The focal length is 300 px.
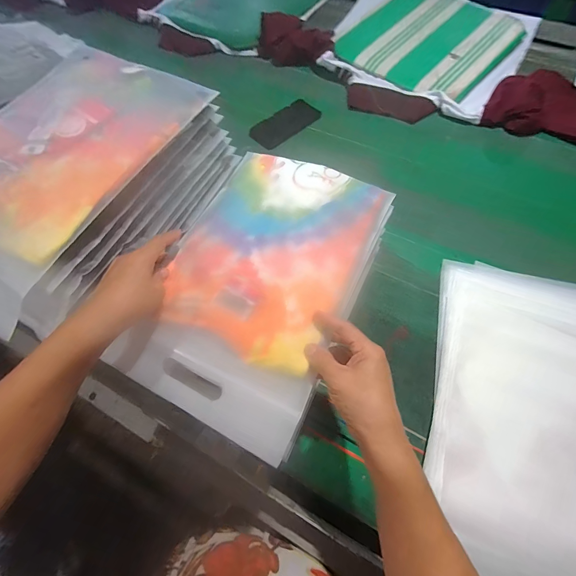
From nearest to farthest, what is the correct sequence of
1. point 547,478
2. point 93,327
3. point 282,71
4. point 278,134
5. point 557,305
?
point 93,327
point 547,478
point 557,305
point 278,134
point 282,71

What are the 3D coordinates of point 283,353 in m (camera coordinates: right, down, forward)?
(-0.005, 0.072, 0.334)

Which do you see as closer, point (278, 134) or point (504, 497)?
point (504, 497)

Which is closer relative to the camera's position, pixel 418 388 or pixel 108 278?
pixel 108 278

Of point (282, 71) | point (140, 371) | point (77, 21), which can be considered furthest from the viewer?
point (77, 21)

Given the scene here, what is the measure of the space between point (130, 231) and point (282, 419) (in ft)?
0.924

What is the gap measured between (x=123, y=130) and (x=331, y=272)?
11.54 inches

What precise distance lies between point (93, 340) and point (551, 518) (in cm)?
54.2

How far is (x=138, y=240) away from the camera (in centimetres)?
38.5

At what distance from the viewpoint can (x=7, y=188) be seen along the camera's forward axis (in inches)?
12.22

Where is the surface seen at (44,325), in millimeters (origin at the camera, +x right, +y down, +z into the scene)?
(-248, 38, 309)

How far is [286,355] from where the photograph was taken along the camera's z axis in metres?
0.332

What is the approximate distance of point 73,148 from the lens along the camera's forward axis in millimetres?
332

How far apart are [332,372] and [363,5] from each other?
45.19 inches

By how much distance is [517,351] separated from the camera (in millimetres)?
452

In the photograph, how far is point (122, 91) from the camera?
37.4 cm

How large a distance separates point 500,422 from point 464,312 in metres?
0.158

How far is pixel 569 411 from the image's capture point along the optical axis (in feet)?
1.354

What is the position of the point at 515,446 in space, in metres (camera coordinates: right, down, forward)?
(0.296, 0.207, 0.395)

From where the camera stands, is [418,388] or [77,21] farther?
[77,21]

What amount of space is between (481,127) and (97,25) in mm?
1156

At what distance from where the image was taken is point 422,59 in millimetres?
767

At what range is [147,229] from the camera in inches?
15.43
